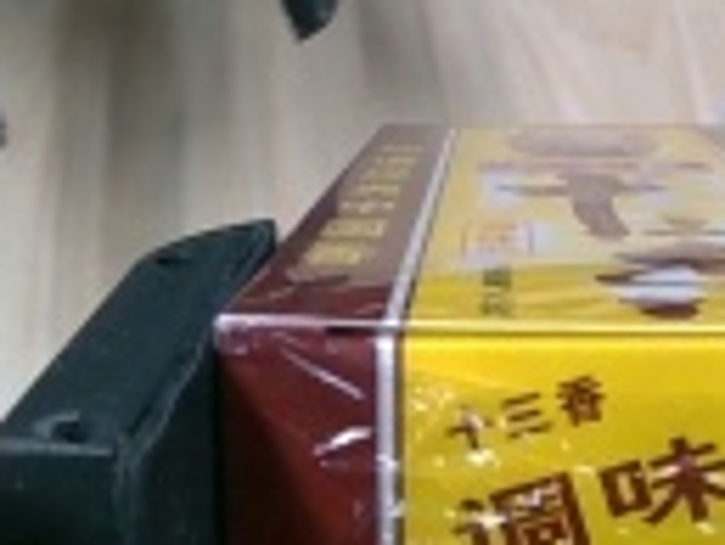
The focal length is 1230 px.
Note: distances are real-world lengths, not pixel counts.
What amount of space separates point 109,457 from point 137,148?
0.960ft

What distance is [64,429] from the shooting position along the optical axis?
2.81 inches

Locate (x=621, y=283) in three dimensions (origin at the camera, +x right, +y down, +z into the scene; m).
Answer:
(0.019, 0.001, 0.087)

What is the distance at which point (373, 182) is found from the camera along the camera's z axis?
153 mm

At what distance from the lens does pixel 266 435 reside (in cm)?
8.1

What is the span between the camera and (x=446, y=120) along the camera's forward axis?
34.8cm

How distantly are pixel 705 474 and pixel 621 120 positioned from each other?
10.80 inches

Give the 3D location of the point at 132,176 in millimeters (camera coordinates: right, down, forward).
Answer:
(-62, -27, 347)

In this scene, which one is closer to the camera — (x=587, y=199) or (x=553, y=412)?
(x=553, y=412)

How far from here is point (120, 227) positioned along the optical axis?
1.106 ft

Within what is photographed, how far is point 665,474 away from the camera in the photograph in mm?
78

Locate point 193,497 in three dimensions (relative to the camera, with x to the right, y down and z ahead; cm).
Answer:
(-1.0, 1.4, 7.7)

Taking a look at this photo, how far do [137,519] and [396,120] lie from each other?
0.287m

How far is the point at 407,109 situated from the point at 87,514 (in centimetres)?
29.0

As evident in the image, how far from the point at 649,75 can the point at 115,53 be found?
16.0 cm

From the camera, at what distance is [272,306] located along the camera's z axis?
0.083 metres

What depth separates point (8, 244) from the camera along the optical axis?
1.107ft

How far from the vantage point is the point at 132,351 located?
0.080 metres

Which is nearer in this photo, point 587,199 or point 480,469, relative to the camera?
point 480,469

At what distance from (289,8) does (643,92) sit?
0.107m
